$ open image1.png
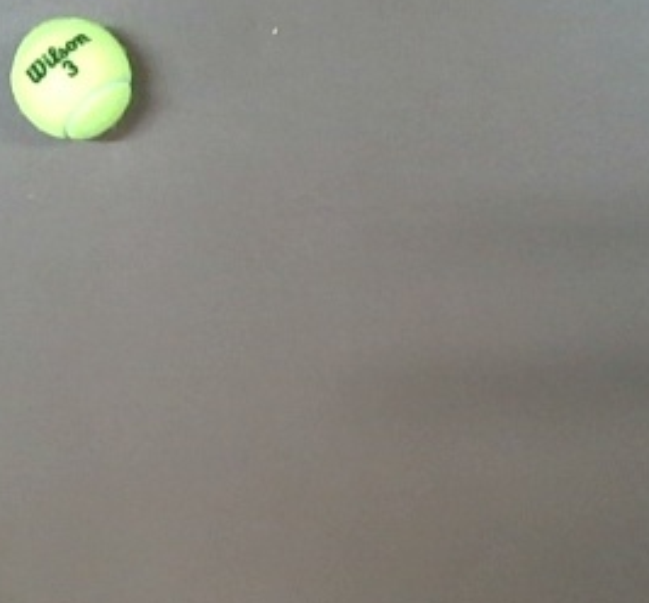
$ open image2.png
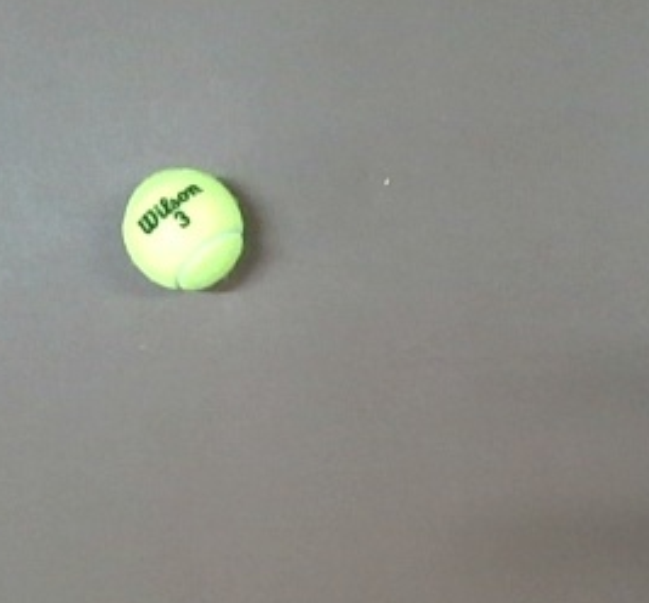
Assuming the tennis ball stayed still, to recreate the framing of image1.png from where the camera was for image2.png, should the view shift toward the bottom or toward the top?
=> toward the bottom
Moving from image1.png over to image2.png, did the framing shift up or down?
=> up
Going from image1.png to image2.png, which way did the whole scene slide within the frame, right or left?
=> right
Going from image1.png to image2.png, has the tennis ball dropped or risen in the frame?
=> dropped
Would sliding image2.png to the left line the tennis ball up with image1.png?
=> yes
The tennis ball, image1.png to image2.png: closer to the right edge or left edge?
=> right edge
